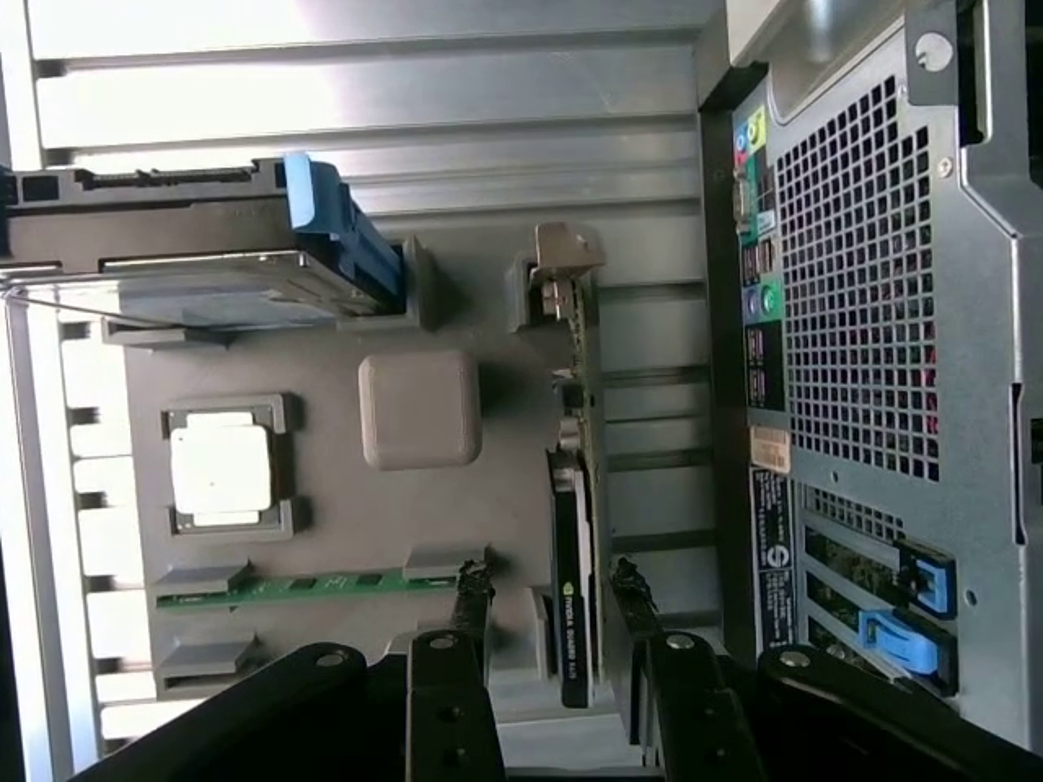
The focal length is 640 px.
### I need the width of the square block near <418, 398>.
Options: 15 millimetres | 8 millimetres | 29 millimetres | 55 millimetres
29 millimetres

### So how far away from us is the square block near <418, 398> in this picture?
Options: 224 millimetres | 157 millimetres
157 millimetres

